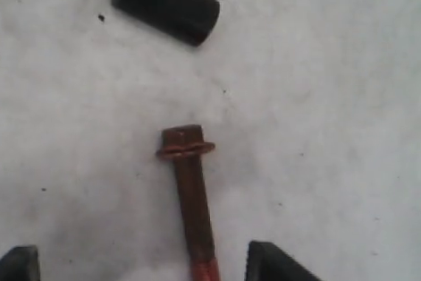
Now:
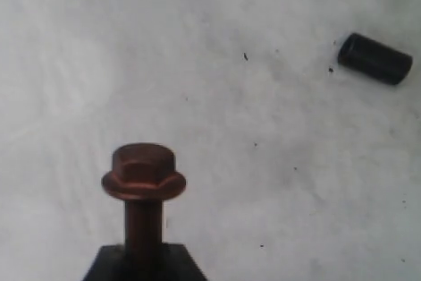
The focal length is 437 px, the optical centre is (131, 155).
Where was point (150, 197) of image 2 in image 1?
moved
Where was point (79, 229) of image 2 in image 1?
out of view
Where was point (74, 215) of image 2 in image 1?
out of view
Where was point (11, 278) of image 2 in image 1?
out of view
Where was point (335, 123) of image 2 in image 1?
[117, 103]
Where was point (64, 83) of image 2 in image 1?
out of view
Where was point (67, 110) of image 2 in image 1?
out of view
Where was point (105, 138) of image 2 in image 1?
out of view
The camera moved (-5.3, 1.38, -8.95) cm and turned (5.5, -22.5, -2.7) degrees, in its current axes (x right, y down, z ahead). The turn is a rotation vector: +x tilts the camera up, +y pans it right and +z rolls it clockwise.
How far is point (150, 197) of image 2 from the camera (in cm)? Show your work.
Match in image 1: it moved, so can't triangulate
Depth by eye ≈ 9.9 cm
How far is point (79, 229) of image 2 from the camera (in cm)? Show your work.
Match in image 1: out of view, so can't triangulate
Depth by eye ≈ 22.7 cm
